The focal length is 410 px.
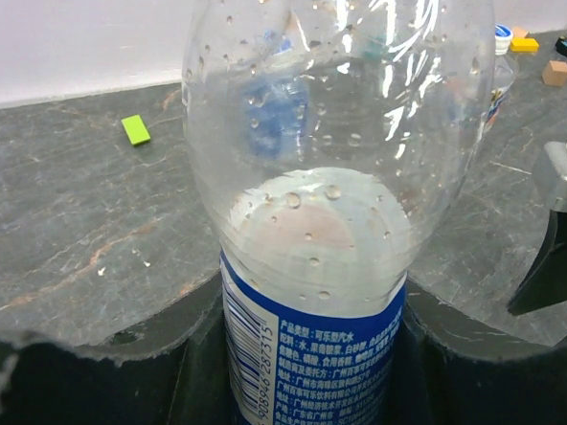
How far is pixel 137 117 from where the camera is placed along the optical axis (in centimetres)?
58.7

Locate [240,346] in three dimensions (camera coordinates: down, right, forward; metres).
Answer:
(0.029, -0.009, 0.092)

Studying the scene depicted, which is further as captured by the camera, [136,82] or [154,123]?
[136,82]

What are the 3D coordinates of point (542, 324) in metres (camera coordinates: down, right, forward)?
(0.118, 0.273, 0.414)

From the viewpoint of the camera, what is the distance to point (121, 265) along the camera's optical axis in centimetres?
46.6

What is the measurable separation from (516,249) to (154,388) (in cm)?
50.8

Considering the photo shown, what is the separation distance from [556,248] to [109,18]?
620 mm

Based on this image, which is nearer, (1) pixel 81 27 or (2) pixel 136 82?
(1) pixel 81 27

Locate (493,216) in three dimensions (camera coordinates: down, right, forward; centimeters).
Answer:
(0.5, 26.5, 50.0)

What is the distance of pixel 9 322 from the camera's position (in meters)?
0.429

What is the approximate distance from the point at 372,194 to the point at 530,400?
0.041m

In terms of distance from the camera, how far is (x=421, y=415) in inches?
3.02

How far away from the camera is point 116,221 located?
50.2 centimetres

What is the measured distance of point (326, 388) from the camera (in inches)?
3.29

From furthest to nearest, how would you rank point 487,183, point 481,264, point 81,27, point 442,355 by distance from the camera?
point 81,27, point 487,183, point 481,264, point 442,355

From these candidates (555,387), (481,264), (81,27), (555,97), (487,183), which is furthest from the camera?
(555,97)

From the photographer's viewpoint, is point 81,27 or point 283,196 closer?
point 283,196

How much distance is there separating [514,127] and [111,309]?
598mm

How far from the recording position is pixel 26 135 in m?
0.592

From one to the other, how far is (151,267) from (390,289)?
41.6cm

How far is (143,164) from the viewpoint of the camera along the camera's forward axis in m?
0.559

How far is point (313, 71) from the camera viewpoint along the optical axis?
7.2 cm
